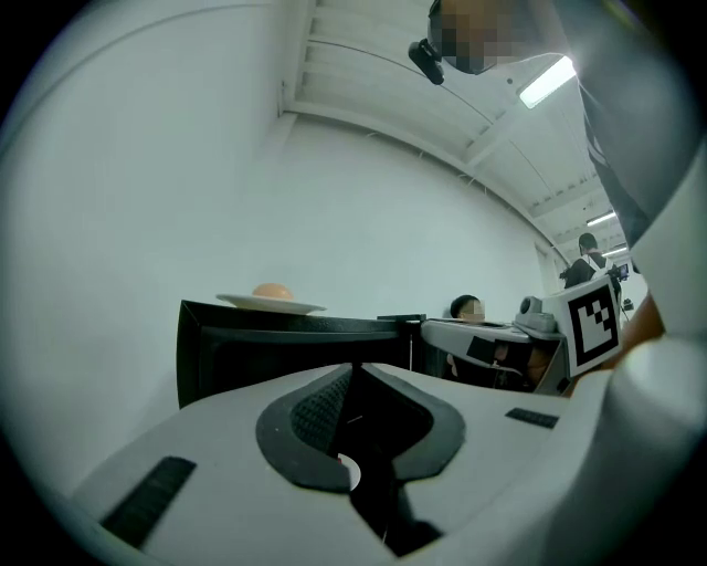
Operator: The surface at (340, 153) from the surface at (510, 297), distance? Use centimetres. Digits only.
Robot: 226.5
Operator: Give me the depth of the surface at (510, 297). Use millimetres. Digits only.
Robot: 1494
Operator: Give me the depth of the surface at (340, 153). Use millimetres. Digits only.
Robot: 1126
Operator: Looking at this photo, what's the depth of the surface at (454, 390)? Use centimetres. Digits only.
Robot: 6.0
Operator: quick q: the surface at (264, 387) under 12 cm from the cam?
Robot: Yes
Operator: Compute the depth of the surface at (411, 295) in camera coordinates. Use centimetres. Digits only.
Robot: 110.9
